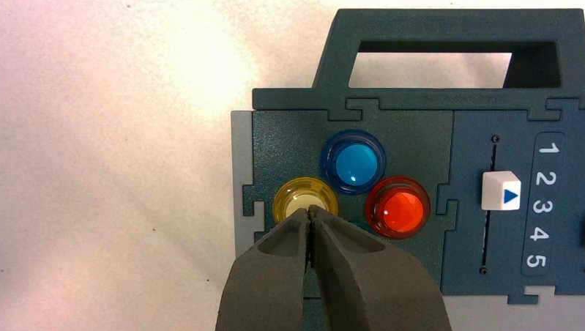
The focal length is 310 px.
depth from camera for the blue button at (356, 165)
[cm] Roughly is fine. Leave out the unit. 15
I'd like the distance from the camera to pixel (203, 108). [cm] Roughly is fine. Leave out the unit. 24
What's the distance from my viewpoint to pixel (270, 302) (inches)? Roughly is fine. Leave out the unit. 3
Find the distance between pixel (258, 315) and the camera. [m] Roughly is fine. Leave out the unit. 0.07
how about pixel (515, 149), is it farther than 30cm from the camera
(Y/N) N.
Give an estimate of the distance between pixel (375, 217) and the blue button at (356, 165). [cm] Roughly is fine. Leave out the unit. 3
